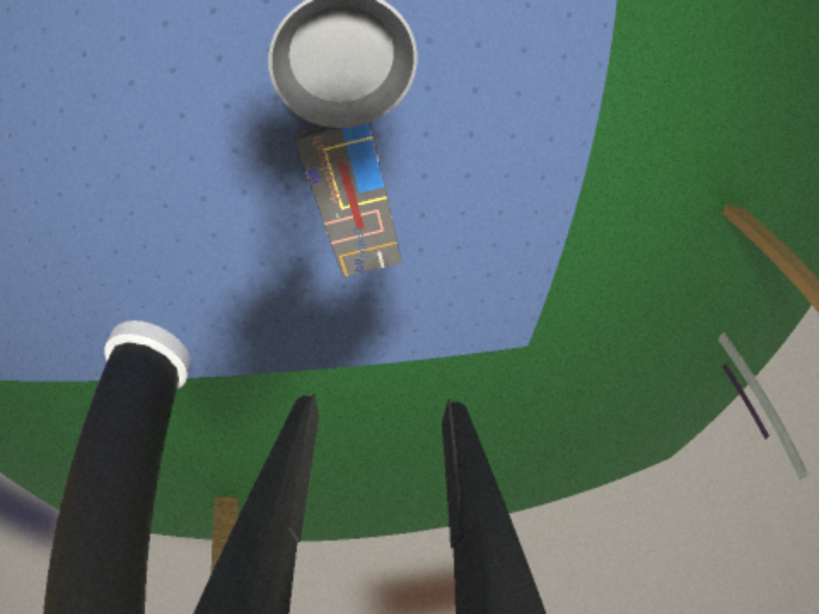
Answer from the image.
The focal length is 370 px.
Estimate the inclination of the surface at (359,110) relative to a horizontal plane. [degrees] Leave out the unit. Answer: 84
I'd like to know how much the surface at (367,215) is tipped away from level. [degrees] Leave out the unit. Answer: 0
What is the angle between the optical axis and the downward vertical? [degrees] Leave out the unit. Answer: 45
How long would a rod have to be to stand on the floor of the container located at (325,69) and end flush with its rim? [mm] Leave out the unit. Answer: 39
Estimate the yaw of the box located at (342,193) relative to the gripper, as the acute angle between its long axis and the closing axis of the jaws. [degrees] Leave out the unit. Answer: 77
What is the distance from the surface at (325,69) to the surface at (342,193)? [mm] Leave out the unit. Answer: 77
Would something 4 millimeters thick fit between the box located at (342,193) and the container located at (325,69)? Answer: Yes
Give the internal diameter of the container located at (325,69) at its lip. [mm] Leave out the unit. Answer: 65
